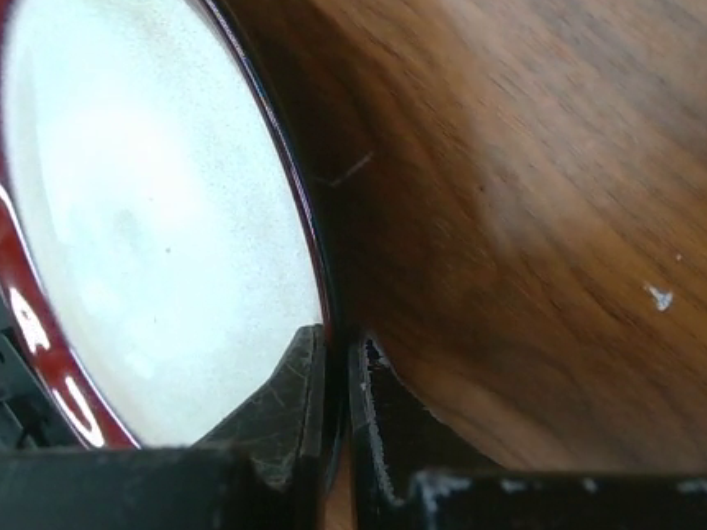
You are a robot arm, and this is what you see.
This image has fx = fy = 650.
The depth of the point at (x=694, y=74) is 11.8 cm.
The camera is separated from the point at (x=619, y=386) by 14.3 cm.
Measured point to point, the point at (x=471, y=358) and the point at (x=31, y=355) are 19.0 cm apart.
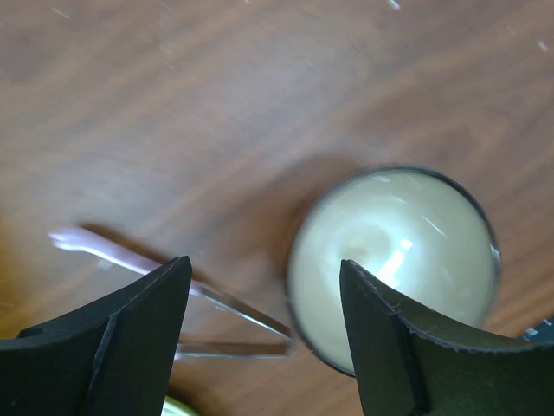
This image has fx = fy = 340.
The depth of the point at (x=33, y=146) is 22.5 cm.
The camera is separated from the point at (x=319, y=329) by 20.9 cm.
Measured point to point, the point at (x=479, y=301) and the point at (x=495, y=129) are 13.6 cm apart.
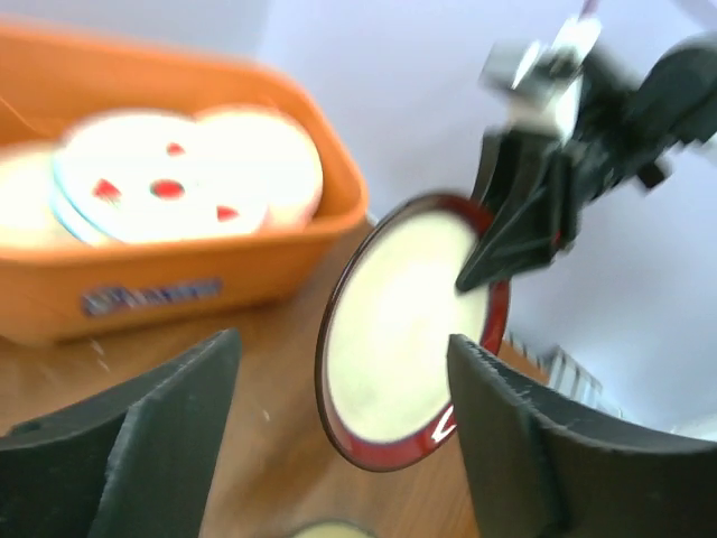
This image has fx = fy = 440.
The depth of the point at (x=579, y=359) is 73.1 cm.
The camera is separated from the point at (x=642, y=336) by 65.9 cm.
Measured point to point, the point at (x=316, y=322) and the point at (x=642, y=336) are 49.6 cm apart.
